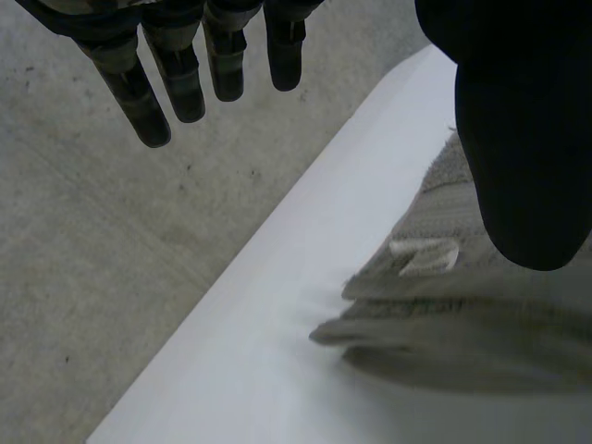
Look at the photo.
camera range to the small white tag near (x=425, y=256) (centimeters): 26.0
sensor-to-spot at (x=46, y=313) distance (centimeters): 52.2
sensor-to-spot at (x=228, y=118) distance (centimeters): 67.3
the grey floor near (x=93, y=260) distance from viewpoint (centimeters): 55.5
